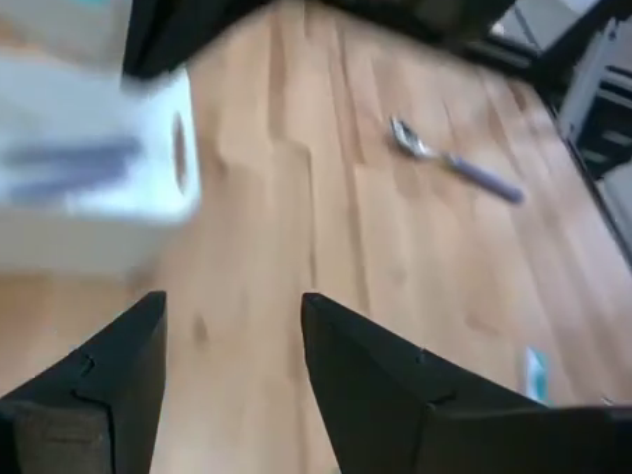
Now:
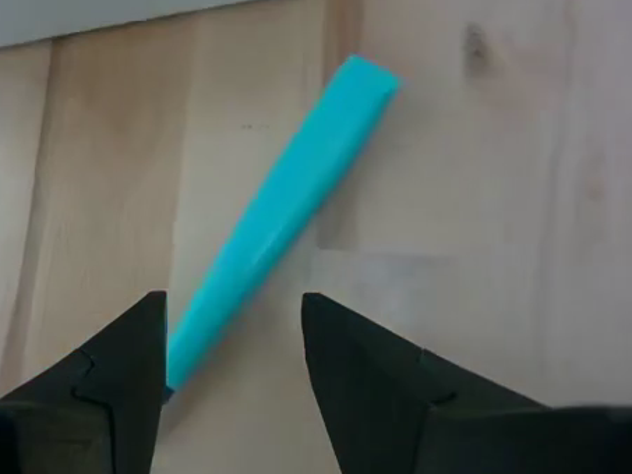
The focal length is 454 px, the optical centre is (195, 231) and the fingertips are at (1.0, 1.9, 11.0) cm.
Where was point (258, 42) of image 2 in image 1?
[87, 297]
